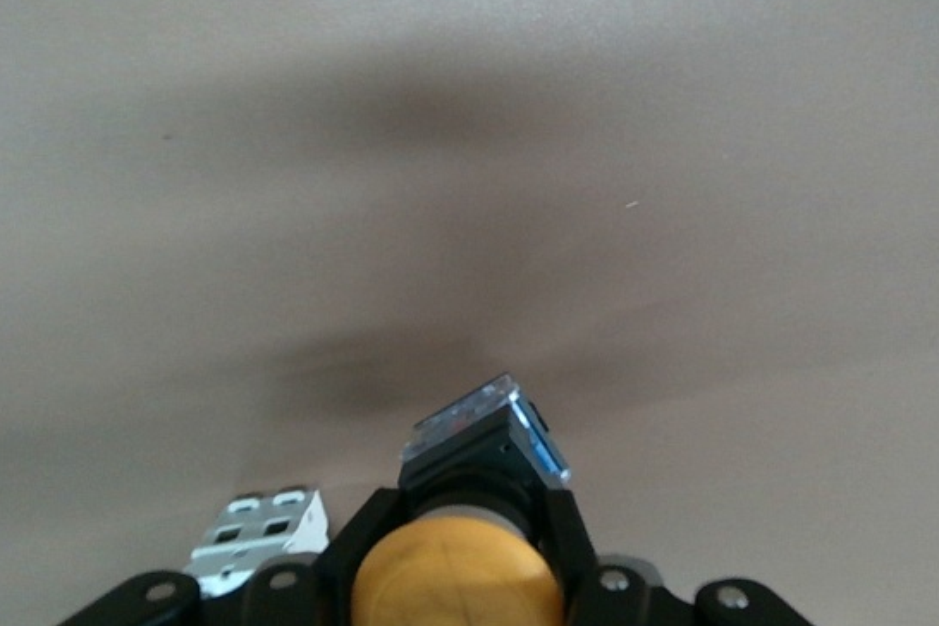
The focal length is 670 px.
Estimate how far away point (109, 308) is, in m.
0.220
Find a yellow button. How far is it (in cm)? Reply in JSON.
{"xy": [456, 601], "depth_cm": 11.7}
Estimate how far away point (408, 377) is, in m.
0.234
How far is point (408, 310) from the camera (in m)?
0.226
